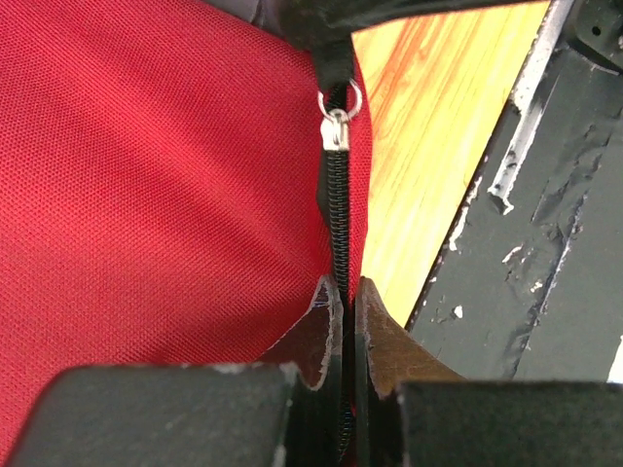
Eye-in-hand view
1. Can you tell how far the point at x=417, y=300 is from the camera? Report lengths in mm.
210 mm
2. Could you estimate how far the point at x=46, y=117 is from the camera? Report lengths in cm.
14.2 cm
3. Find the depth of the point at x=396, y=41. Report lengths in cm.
21.9 cm
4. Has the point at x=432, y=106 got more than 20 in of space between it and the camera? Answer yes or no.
no
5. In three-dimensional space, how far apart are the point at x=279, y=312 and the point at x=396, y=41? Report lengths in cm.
15.7 cm
